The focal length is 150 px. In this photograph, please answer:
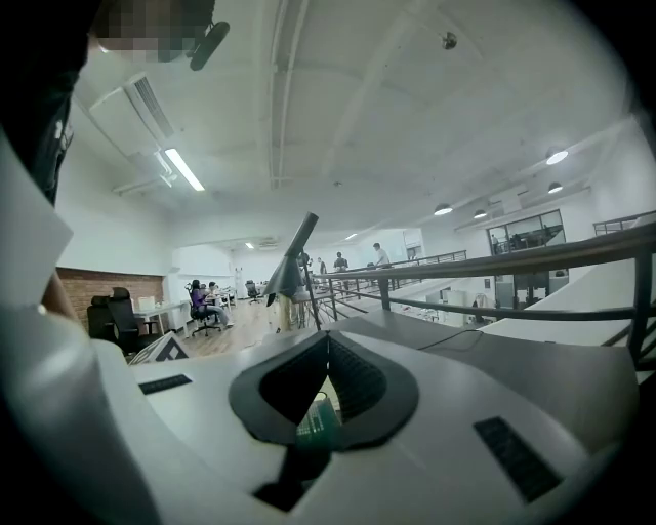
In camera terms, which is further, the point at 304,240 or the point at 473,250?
the point at 473,250

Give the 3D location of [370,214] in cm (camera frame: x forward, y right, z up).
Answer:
(434.3, 120.6, 124.7)

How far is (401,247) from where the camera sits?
5.103 metres

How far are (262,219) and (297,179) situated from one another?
53.45 inches

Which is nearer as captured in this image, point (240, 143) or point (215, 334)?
point (240, 143)

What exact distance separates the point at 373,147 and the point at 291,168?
191.3cm

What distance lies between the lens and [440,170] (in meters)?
3.591

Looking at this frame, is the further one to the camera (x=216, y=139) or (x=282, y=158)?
(x=282, y=158)

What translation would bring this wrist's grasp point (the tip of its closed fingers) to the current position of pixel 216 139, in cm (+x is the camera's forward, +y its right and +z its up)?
(180.2, -190.8, 206.0)

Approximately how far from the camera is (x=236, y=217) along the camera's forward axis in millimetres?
3447

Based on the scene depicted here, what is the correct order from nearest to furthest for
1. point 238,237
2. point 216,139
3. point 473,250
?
1. point 216,139
2. point 238,237
3. point 473,250

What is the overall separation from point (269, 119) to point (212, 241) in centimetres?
300.9

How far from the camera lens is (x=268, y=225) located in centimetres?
367.5

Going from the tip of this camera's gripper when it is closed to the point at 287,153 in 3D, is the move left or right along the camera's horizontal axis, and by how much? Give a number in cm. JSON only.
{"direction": "left", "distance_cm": 84.1}

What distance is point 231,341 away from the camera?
95.45 inches

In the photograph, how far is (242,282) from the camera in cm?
522.6

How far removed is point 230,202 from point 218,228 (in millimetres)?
699

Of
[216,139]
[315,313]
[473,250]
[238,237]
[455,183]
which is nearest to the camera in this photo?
[315,313]

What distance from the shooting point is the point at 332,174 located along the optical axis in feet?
12.559

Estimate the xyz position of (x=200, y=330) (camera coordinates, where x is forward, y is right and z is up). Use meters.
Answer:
(2.976, -3.191, -1.815)

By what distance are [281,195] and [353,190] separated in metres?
1.963

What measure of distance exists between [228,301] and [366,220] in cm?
540.0

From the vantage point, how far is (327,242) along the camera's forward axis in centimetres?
453.5

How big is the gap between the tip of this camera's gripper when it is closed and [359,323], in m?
0.856

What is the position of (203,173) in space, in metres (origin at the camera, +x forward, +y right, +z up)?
(2.521, -2.675, 1.786)

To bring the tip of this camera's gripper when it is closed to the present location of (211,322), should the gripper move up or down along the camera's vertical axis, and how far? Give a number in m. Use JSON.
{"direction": "down", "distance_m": 1.679}

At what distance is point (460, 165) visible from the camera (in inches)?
126.57
